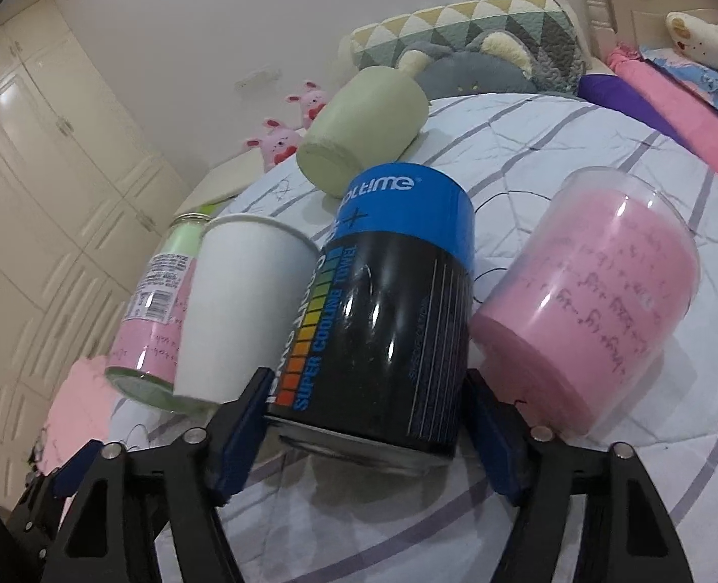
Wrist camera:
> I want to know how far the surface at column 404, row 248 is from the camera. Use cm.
around 9.8 cm
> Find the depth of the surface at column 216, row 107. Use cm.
around 119.3 cm
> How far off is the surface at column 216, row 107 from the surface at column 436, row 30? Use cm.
around 107.4 cm
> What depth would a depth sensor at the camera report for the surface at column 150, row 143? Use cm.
around 144.5 cm
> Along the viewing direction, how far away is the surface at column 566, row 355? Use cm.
around 6.2 cm
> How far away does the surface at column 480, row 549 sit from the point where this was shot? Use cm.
around 7.4 cm
